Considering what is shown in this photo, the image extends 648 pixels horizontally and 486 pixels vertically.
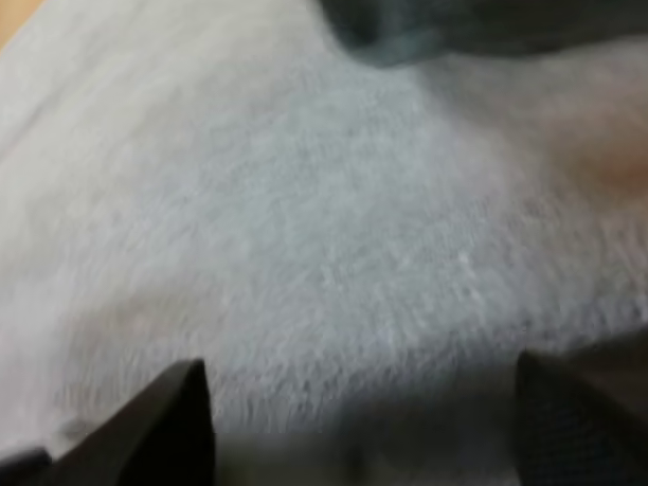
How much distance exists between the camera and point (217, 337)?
1.017 feet

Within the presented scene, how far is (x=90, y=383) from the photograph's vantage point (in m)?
0.39

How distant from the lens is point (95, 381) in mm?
390

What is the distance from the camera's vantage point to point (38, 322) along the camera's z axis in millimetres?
447

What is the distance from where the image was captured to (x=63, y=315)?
0.42 m

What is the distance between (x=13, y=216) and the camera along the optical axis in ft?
1.60

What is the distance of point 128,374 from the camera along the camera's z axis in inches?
14.36

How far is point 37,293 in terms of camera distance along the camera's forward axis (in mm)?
450

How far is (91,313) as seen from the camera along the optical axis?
39.8 centimetres
